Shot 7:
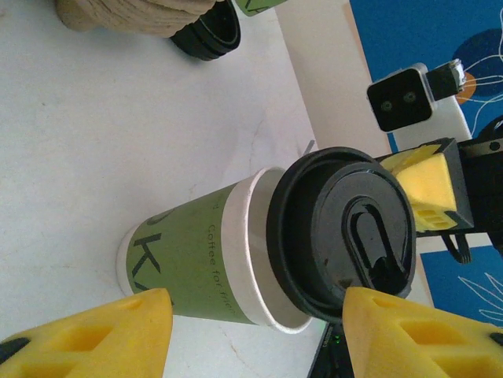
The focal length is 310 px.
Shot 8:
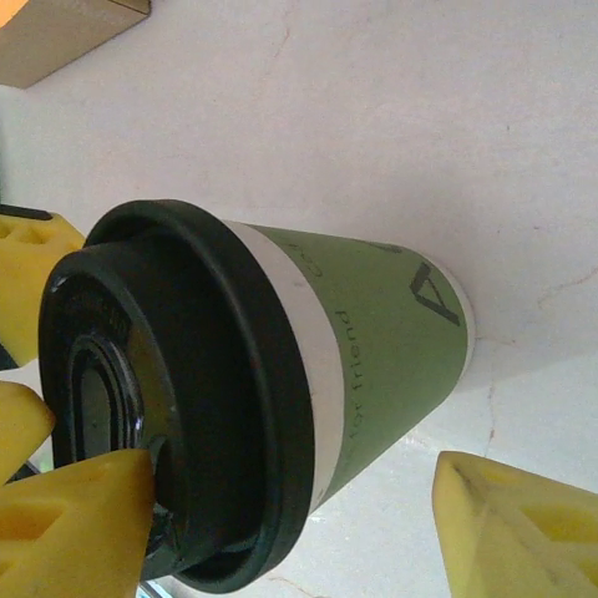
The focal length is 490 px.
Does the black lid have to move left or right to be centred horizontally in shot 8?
right
